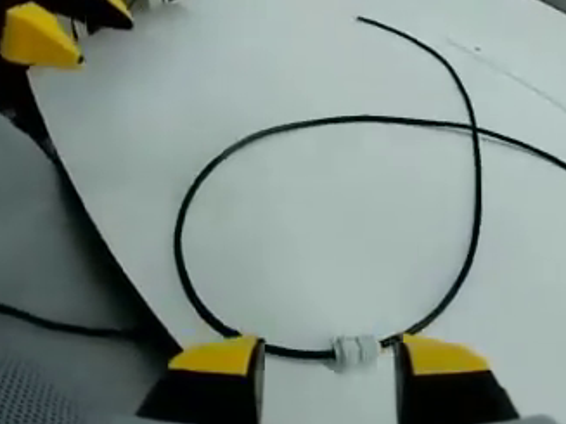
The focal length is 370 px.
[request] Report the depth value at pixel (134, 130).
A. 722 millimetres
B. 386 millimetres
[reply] B.
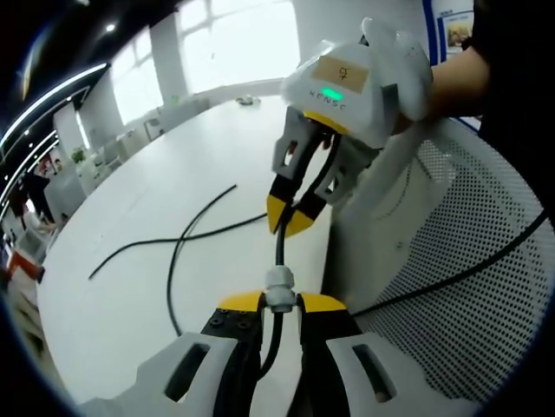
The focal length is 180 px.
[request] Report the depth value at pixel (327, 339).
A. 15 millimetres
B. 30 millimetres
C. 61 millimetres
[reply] C.
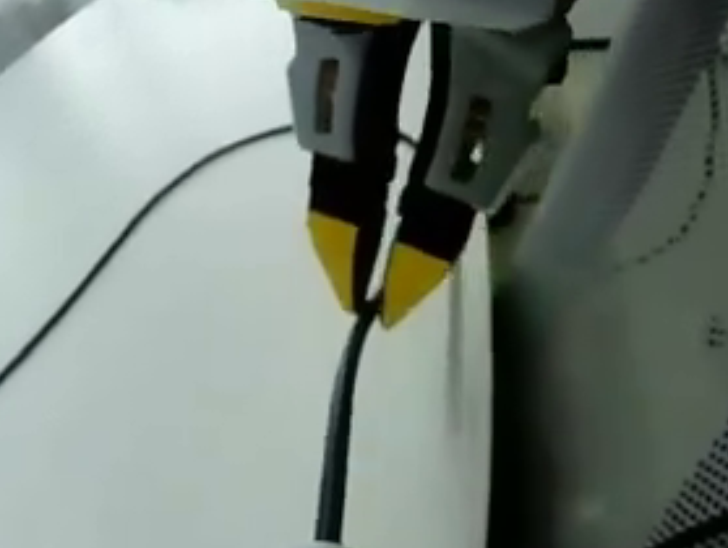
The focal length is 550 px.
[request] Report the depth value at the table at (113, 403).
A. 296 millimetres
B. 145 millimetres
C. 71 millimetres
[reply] A.
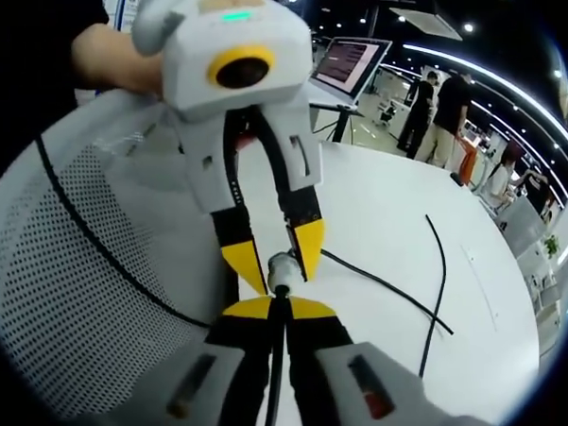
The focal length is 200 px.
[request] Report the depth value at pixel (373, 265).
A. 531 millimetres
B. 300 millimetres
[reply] B.
